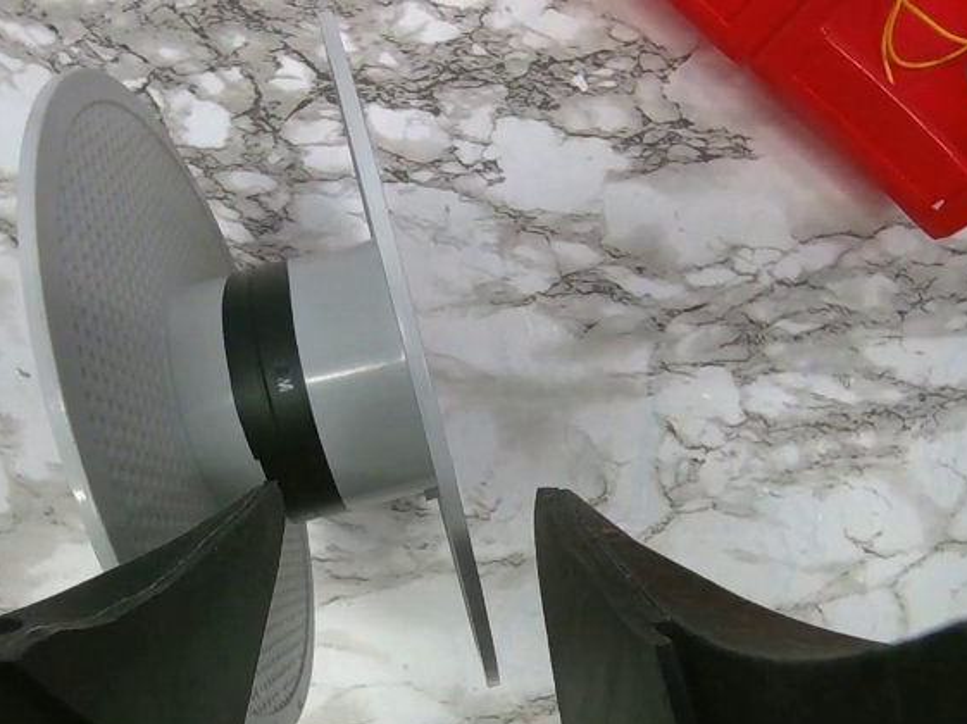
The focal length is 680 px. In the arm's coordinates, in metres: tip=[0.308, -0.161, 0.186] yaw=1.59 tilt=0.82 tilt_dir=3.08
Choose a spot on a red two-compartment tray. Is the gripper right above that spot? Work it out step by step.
Red two-compartment tray: at (914, 130)
Where the gripper would land: (409, 485)
Error right in the picture ≈ 0.216 m
Error up in the picture ≈ 0.133 m
Picture right, in the arm's axes = (cos(yaw), sin(yaw)) = (cos(1.59), sin(1.59)) = (-0.019, 1.000)
Picture up, in the arm's axes = (-sin(yaw), cos(yaw)) = (-1.000, -0.019)
Move = error right * picture right + error up * picture up = 0.216 * (-0.019, 1.000) + 0.133 * (-1.000, -0.019) = (-0.137, 0.213) m
Target = tip + move = (0.308, -0.161) + (-0.137, 0.213) = (0.171, 0.052) m
Length of the move = sqrt((-0.137)^2 + 0.213^2) = 0.253 m
Lined up (within 0.02 m)? 0.253 >= 0.02, so no
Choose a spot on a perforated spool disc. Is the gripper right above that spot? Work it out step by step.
Perforated spool disc: at (118, 224)
Where the gripper would land: (409, 485)
Error right in the picture ≈ -0.069 m
Error up in the picture ≈ 0.064 m
Picture right, in the arm's axes = (cos(yaw), sin(yaw)) = (cos(1.59), sin(1.59)) = (-0.019, 1.000)
Picture up, in the arm's axes = (-sin(yaw), cos(yaw)) = (-1.000, -0.019)
Move = error right * picture right + error up * picture up = -0.069 * (-0.019, 1.000) + 0.064 * (-1.000, -0.019) = (-0.063, -0.070) m
Target = tip + move = (0.308, -0.161) + (-0.063, -0.070) = (0.245, -0.231) m
Length of the move = sqrt((-0.063)^2 + (-0.070)^2) = 0.094 m
Lined up (within 0.02 m)? 0.094 >= 0.02, so no
